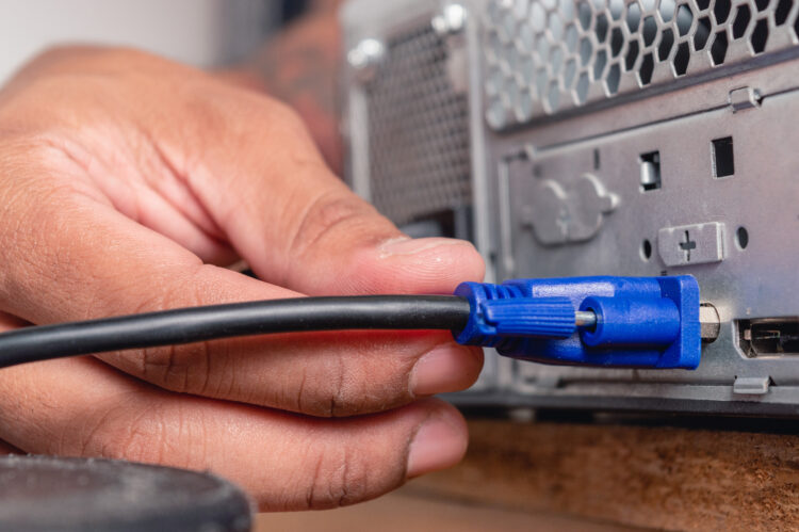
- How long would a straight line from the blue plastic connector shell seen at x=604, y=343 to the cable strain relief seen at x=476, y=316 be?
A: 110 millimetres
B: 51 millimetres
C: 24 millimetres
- C
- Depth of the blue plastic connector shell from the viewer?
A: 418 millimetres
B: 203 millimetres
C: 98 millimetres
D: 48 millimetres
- B
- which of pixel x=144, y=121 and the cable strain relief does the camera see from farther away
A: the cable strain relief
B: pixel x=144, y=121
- B
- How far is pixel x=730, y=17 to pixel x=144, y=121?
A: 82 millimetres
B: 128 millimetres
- B
